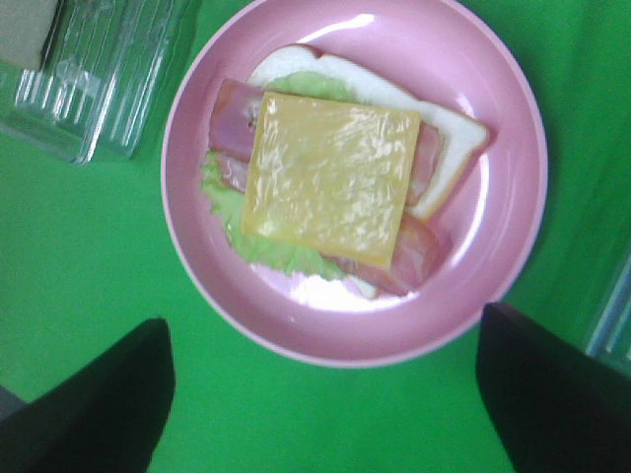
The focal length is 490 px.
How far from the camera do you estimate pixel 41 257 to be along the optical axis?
365mm

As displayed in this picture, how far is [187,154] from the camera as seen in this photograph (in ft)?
0.954

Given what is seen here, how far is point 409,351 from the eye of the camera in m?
0.249

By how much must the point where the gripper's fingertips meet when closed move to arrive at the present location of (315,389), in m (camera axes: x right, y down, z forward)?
(0.001, 0.071, 0.175)

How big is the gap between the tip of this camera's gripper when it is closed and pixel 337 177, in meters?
0.147

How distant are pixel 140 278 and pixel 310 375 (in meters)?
0.133

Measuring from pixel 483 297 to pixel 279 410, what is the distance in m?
0.146

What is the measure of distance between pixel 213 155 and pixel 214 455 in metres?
0.194

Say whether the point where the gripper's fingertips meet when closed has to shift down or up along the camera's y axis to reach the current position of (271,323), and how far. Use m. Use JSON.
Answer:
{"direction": "down", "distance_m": 0.029}

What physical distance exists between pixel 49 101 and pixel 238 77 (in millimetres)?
157

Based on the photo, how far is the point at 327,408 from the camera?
29.3cm

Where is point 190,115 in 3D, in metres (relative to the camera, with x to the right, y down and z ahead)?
(-0.073, -0.060, 0.290)

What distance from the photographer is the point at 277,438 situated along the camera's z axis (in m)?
0.305

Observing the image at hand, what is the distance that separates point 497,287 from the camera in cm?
23.4

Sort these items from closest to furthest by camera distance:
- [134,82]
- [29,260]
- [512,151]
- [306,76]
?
[512,151] → [306,76] → [134,82] → [29,260]

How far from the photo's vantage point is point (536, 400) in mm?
92

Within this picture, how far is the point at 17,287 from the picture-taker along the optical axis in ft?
1.227

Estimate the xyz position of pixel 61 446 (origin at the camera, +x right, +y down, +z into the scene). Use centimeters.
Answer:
(-3.6, 3.2, 7.0)

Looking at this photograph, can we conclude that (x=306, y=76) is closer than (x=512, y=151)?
No

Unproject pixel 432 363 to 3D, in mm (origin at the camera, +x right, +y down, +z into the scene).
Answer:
(65, 80, 272)

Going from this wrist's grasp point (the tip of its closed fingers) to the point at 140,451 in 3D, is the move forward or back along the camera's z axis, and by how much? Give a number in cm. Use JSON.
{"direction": "back", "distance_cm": 2.0}

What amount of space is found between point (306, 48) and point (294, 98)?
2.8 cm

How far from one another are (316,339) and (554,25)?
0.203 meters

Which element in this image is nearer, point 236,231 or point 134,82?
point 236,231

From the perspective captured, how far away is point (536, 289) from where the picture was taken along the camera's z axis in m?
0.253

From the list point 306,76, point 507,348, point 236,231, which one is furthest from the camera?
point 236,231

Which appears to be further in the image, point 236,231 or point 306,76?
point 236,231
